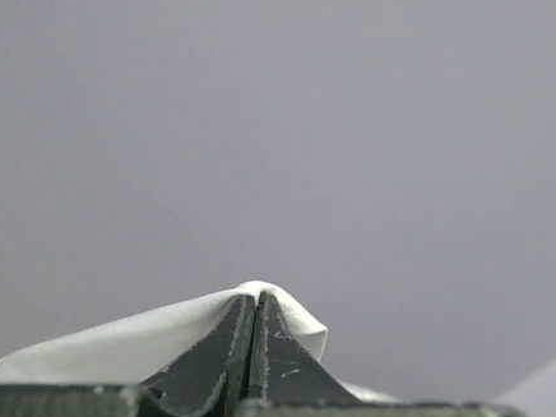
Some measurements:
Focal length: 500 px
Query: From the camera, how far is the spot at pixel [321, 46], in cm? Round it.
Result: 45 centimetres.
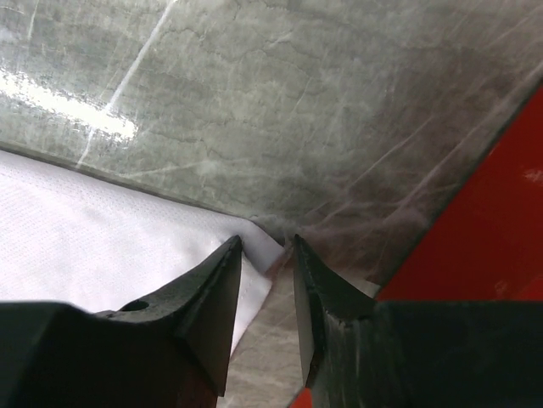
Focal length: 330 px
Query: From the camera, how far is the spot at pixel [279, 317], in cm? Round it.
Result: 18 centimetres.
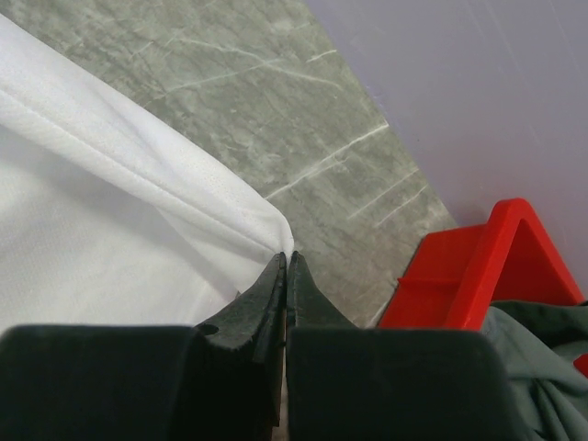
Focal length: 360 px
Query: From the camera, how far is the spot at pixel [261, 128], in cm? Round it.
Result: 22 centimetres.
